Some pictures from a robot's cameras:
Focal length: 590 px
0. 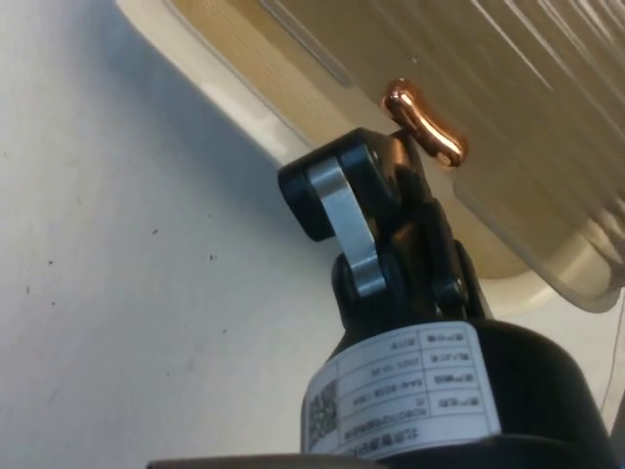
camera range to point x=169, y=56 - 11.3 inches
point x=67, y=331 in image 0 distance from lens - 16.9 inches
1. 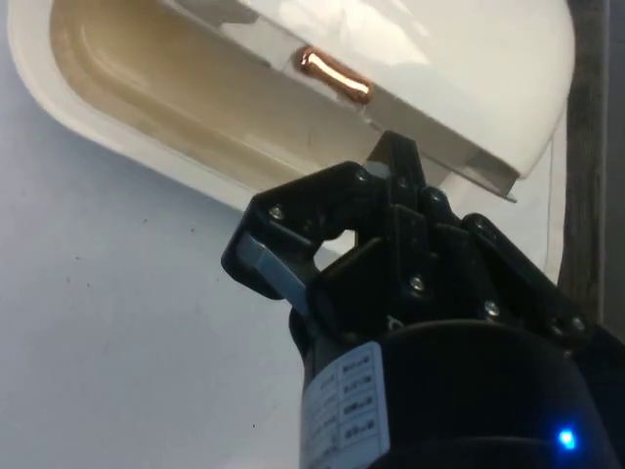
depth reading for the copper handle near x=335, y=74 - 11.9 inches
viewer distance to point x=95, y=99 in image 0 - 16.0 inches
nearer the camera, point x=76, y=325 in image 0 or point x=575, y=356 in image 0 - point x=76, y=325 in image 0
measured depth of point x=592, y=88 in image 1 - 56.6 inches
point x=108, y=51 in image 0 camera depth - 15.9 inches
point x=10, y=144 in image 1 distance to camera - 20.6 inches
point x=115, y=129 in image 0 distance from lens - 16.3 inches
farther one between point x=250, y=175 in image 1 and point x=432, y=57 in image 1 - point x=250, y=175 in image 1
